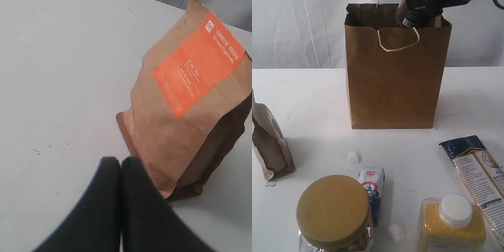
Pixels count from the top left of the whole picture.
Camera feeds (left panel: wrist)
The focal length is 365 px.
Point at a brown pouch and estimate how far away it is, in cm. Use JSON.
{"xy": [191, 103], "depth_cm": 33.0}
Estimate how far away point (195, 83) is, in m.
0.33
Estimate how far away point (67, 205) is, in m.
0.34
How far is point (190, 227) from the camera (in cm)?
37.1
